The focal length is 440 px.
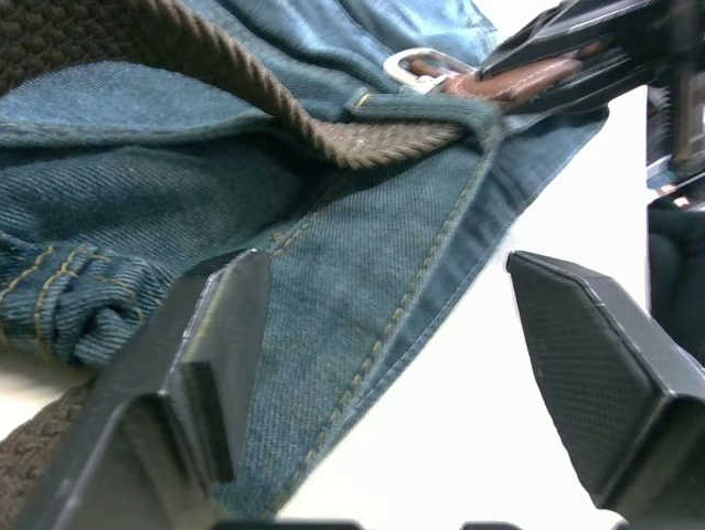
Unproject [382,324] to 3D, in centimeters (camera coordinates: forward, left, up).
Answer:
(11.3, -0.8, -1.5)

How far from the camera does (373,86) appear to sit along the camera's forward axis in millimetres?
187

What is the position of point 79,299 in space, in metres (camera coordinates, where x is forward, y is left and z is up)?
(0.087, 0.056, -0.007)

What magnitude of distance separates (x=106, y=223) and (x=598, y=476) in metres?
0.12

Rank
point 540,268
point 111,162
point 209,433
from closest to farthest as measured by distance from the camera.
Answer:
point 209,433, point 540,268, point 111,162

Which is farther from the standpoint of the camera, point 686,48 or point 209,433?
point 686,48

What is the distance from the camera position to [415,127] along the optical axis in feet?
0.49

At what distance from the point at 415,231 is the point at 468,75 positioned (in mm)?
84

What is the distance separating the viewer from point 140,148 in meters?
0.12

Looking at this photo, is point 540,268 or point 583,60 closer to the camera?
point 540,268

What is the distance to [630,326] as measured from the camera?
2.62 inches

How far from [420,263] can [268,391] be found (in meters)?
0.05

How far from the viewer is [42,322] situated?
3.29 inches

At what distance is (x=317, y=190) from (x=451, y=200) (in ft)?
0.14

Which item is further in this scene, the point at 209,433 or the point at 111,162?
the point at 111,162

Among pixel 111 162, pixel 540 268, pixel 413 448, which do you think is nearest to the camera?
pixel 540 268

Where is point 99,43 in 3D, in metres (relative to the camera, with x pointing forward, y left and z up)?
(0.079, 0.047, 0.041)

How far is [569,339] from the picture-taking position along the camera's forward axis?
0.253 ft

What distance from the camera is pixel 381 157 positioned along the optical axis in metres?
0.14

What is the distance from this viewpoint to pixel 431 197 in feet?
0.44

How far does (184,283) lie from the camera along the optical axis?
0.236 feet

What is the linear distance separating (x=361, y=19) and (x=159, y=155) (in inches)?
6.75

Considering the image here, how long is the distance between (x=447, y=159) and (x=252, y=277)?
0.09 metres
